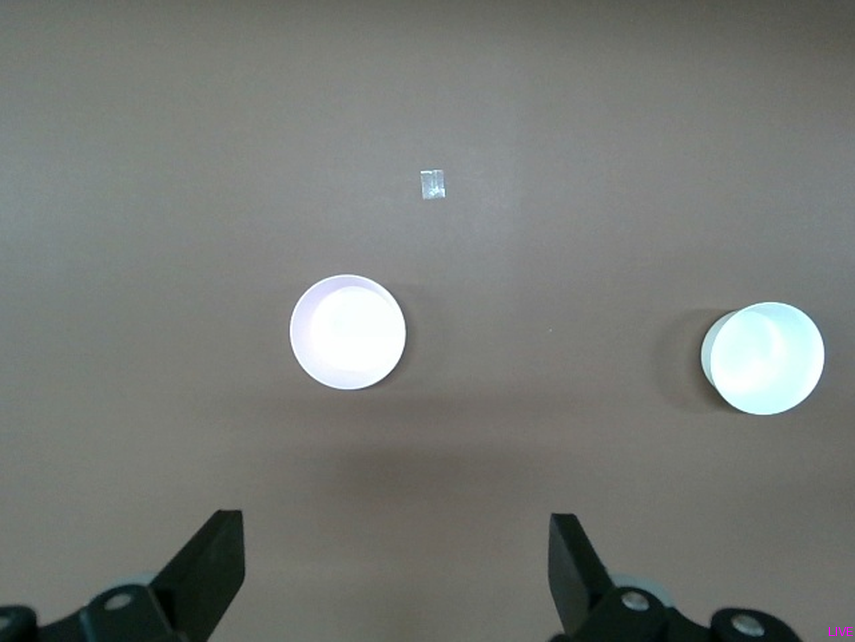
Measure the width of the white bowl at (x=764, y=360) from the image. ~12.8 centimeters
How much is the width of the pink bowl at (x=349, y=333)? ~12.2 centimeters
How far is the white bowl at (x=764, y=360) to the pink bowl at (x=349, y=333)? ~45.8 centimeters
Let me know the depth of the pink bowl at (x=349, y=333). ~55.9 centimeters
